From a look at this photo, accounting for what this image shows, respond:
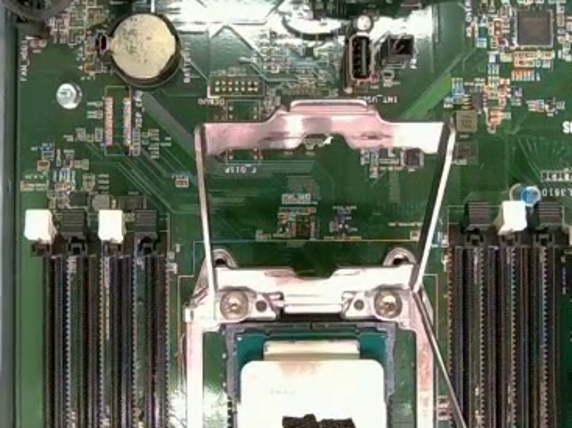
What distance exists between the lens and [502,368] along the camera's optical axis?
19.0cm

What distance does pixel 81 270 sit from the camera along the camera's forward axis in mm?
186

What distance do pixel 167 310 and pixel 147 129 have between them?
56 millimetres

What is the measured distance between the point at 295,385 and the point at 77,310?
0.07m

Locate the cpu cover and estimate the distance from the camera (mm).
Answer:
(321, 126), 142 mm

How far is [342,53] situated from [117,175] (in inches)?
3.14

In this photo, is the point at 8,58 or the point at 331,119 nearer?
the point at 331,119

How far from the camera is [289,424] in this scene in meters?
0.16

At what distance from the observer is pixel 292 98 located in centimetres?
19.2

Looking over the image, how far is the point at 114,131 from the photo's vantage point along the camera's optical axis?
19.0 cm

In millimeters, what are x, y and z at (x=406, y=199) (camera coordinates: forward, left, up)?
(193, -37, 4)

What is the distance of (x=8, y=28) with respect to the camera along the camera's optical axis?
185 millimetres

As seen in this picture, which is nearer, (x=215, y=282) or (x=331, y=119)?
(x=331, y=119)

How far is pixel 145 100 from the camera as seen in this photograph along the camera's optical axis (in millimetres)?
191

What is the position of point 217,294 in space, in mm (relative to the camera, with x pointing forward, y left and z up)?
(185, 21, -24)

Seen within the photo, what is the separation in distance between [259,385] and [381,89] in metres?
0.10

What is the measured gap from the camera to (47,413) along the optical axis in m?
0.19
